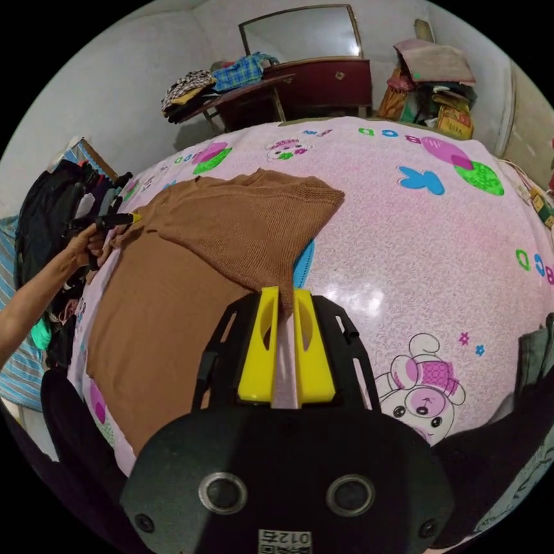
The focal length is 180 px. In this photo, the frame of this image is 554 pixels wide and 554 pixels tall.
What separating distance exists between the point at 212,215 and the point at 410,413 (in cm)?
36.9

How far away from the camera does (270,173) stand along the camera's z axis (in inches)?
11.27

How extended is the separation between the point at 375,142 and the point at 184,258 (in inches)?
16.56

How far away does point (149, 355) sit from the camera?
210 millimetres

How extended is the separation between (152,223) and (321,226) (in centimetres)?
38.4

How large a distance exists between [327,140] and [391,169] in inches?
6.39

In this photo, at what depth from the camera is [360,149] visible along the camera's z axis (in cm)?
27.2

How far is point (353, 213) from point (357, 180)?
7.5cm

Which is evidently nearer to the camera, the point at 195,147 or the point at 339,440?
the point at 339,440

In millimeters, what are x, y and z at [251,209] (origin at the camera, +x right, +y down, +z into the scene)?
(-39, -103, 260)

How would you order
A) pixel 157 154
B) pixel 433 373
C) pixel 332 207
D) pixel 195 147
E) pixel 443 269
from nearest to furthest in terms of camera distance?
1. pixel 433 373
2. pixel 443 269
3. pixel 332 207
4. pixel 195 147
5. pixel 157 154

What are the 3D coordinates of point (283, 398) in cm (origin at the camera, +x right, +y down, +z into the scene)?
(0.6, 11.5, 14.7)

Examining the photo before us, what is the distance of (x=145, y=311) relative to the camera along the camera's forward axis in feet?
0.811

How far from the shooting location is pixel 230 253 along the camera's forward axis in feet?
0.772

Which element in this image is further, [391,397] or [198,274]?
[198,274]

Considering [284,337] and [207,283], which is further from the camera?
[207,283]

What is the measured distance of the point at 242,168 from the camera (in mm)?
345

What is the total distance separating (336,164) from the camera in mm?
267

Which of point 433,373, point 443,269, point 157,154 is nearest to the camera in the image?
point 433,373

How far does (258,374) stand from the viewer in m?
0.063

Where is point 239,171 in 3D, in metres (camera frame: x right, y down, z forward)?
(-0.082, -0.225, 0.344)

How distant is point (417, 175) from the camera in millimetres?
211

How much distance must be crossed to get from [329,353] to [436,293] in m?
0.159
